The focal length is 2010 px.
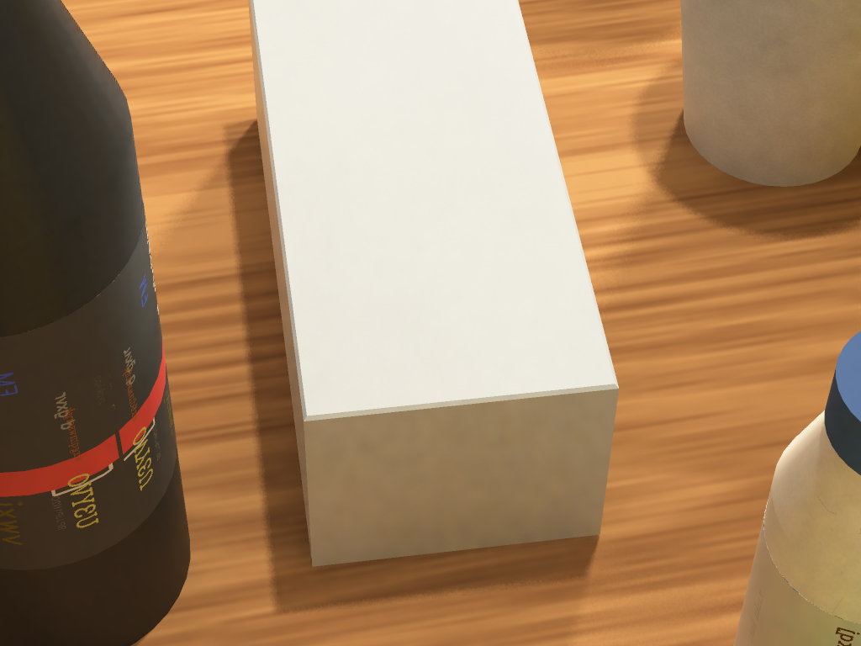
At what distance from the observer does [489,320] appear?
45.0 centimetres

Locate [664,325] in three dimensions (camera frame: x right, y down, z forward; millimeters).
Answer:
(61, 1, 525)

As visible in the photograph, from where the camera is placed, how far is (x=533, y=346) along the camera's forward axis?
17.52 inches

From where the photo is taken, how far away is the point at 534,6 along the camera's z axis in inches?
23.92

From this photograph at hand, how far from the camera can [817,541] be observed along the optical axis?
0.377 m

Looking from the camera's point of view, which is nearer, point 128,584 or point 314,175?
point 128,584

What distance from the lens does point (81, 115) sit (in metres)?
0.355

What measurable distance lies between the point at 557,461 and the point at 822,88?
13.6 centimetres

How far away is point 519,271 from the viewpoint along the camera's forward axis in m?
0.460

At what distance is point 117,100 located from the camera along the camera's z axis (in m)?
0.369

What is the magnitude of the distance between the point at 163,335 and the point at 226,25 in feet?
0.399

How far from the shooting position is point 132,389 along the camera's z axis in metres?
0.403

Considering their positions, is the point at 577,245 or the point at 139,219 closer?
the point at 139,219

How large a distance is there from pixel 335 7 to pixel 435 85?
0.127 feet

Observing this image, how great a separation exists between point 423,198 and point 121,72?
0.149 m

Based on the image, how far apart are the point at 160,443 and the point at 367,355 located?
0.050 m

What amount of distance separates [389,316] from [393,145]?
2.15 inches

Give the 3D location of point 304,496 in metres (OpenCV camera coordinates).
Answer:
(-0.030, 0.041, 0.478)

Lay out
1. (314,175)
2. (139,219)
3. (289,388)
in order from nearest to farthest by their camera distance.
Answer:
(139,219) → (314,175) → (289,388)

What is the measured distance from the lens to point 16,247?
0.354 meters

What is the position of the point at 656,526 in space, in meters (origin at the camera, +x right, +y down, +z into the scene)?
(0.054, 0.049, 0.483)

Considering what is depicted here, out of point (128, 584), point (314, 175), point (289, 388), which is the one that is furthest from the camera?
point (289, 388)
